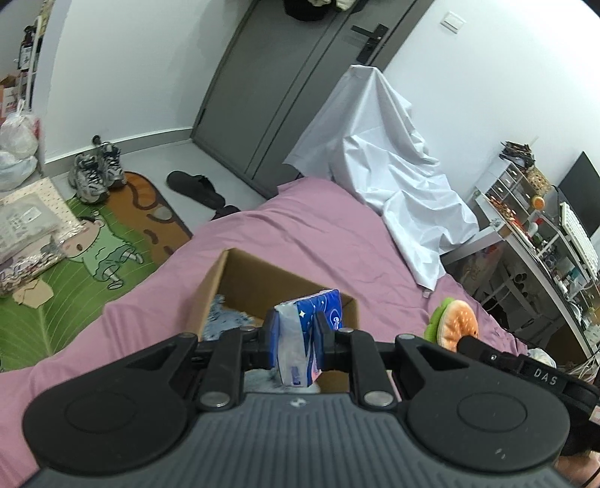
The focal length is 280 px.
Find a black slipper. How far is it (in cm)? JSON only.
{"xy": [197, 187], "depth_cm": 115.3}
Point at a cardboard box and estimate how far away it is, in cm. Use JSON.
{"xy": [253, 285], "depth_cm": 30.8}
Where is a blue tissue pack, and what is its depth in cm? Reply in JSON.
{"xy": [296, 360], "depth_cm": 13.4}
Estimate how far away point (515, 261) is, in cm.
99.0
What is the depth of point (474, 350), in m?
0.175
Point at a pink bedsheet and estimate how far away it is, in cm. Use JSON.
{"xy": [313, 231], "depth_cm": 54.8}
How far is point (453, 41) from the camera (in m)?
0.793
